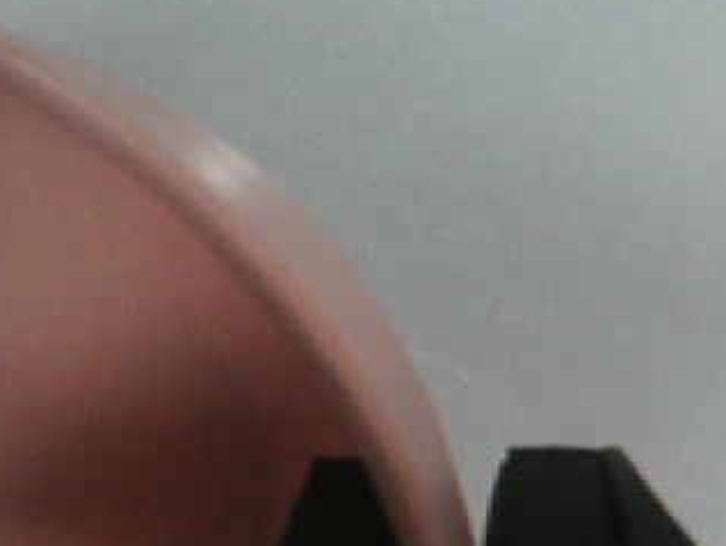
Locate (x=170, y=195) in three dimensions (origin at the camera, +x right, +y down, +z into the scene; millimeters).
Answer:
(-43, -18, 255)

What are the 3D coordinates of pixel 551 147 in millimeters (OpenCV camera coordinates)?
(47, -31, 276)

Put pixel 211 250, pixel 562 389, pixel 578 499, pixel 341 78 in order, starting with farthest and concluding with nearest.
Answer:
1. pixel 341 78
2. pixel 562 389
3. pixel 211 250
4. pixel 578 499

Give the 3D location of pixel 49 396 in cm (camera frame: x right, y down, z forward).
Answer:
(-4.3, 1.7, 15.8)

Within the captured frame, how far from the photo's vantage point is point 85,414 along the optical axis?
15.9 centimetres

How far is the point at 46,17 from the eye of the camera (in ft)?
1.026

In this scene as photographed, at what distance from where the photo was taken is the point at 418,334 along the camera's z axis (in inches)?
10.71

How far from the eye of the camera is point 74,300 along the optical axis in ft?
0.502

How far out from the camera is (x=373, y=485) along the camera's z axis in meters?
0.117

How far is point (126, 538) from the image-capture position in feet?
0.534

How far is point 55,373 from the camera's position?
0.516 feet

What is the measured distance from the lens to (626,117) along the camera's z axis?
274mm

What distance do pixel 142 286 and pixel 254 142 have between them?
0.479 ft

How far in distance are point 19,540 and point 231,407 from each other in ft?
0.124

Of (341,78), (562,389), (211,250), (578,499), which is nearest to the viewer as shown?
(578,499)

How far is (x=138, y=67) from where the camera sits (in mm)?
303

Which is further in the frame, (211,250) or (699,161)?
(699,161)

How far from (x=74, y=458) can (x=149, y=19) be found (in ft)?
0.569

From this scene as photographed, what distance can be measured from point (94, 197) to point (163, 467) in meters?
0.040

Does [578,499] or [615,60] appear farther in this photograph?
[615,60]

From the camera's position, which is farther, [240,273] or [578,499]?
[240,273]

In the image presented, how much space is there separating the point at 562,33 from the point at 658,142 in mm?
38
